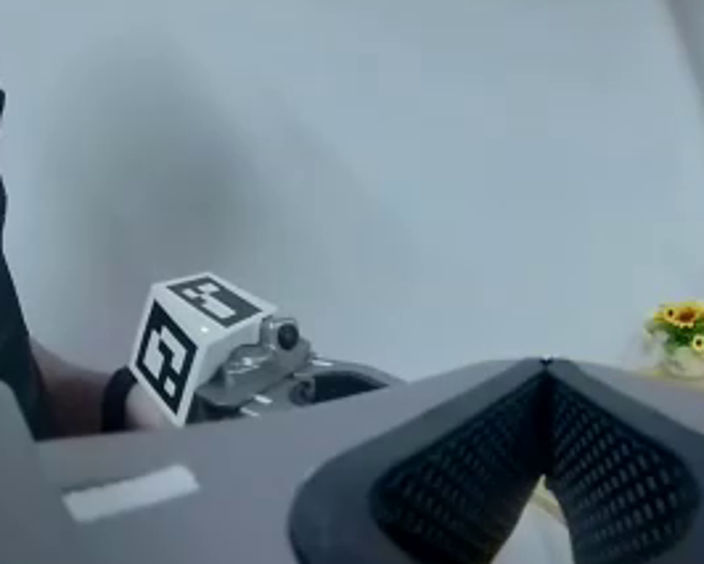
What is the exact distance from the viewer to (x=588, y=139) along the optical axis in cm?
79.2

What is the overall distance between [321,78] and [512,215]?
441 mm

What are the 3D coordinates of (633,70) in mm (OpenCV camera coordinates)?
(776, -606, 840)

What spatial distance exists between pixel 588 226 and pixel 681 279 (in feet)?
1.295

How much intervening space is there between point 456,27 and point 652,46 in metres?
0.771

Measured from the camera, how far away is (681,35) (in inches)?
35.91

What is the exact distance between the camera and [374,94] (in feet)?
2.251

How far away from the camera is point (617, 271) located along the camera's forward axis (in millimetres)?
802

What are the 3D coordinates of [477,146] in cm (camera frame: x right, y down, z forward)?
(23.1, -25.9, 72.8)

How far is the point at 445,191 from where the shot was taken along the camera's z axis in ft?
2.342

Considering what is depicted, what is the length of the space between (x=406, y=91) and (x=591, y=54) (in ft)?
1.891

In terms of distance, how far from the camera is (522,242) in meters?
0.747

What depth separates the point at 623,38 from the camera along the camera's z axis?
83.5 centimetres

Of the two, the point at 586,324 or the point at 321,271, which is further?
the point at 586,324

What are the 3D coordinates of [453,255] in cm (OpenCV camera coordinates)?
(17.7, -4.4, 71.5)

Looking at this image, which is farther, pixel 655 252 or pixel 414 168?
pixel 655 252

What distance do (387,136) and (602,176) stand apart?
21.22 inches

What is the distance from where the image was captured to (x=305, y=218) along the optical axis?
66.1cm

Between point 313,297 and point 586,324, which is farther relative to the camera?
point 586,324

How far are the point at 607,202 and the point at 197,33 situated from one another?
913mm

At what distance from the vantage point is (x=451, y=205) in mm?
715
